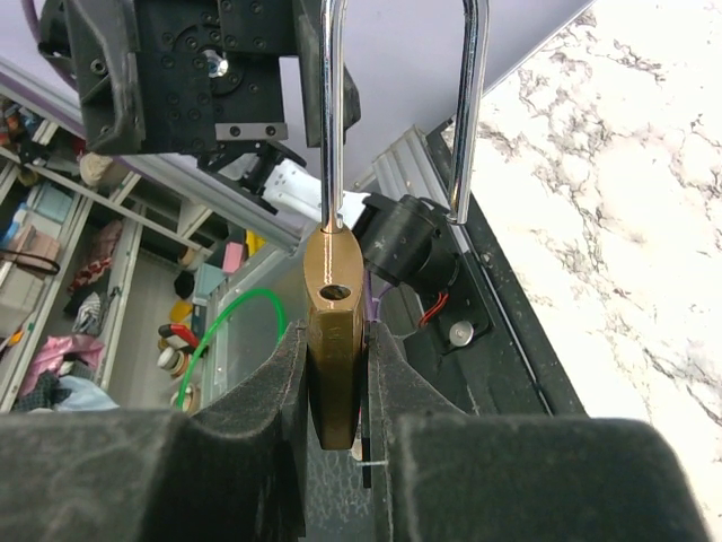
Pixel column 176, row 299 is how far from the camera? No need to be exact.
2842 mm.
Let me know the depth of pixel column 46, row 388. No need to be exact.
1627 mm.
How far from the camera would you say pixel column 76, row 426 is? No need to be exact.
34 mm.
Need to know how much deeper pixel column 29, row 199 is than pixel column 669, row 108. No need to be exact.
1702 mm.
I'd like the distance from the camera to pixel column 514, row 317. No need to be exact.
459 mm.
